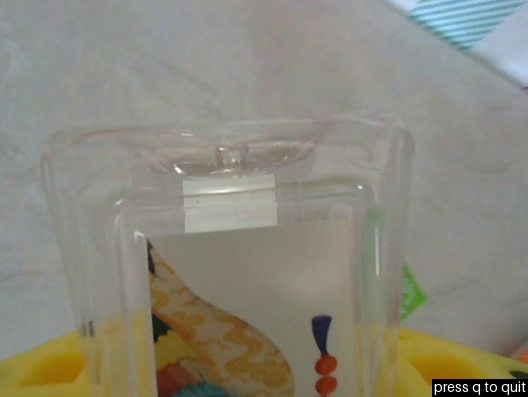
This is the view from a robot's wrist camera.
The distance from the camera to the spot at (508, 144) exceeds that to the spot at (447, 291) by 9 cm.
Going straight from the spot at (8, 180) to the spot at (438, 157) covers 38 cm.
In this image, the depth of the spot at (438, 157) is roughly 37 cm.
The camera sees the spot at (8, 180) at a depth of 24 cm.
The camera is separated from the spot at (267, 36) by 36 cm.
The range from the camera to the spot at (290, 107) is 34 cm.
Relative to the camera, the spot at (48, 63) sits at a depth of 28 cm.
